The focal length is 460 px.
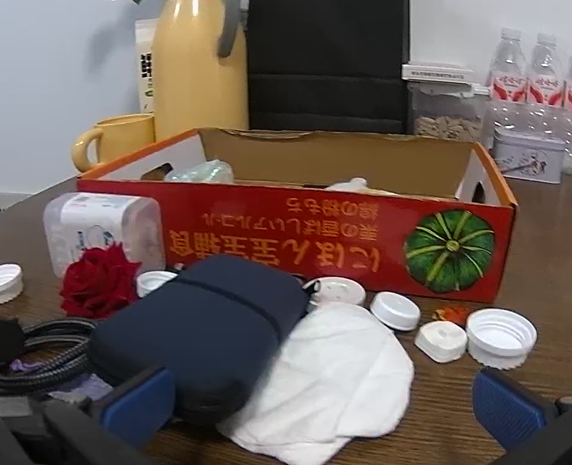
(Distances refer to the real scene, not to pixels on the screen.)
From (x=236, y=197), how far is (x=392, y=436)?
183mm

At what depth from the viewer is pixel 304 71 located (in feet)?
2.239

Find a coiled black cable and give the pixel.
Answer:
[34, 354]

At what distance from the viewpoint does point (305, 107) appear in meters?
0.697

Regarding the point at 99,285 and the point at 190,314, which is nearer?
the point at 190,314

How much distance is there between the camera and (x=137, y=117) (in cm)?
69.4

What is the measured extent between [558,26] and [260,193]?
0.639m

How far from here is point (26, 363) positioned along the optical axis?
0.768 feet

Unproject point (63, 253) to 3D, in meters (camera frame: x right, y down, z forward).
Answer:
(-0.166, 0.013, 0.314)

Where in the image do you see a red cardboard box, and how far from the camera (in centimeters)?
(300,236), 30.5 centimeters

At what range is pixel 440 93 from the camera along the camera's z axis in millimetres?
592

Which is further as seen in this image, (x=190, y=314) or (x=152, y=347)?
(x=190, y=314)

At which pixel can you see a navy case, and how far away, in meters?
(207,330), 0.193 meters

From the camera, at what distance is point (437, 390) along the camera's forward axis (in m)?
0.214

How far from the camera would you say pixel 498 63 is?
65.4 cm

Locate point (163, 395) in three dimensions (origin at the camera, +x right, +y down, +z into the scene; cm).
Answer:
(-3.5, 4.5, 12.0)

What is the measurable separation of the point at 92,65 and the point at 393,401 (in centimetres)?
100.1

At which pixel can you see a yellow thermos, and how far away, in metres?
[198, 63], 0.580 metres

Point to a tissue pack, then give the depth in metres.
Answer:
[102, 223], 0.295 metres

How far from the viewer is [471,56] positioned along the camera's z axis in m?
0.681

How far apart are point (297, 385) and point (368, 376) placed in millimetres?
34

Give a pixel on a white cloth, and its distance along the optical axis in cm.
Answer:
[337, 385], 20.4 cm

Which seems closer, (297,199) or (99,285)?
(99,285)
